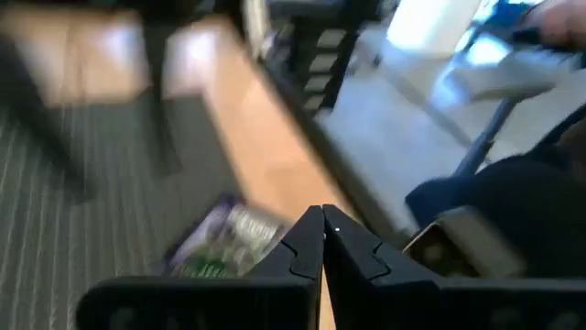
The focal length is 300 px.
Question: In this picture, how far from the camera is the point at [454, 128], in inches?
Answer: 76.4 in

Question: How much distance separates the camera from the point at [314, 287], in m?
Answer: 0.035 m

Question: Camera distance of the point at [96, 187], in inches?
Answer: 7.9 in

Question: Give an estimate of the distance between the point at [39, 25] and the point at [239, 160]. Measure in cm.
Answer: 29.5 cm

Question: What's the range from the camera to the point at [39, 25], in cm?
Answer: 32.7 cm

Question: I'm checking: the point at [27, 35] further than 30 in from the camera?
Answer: no

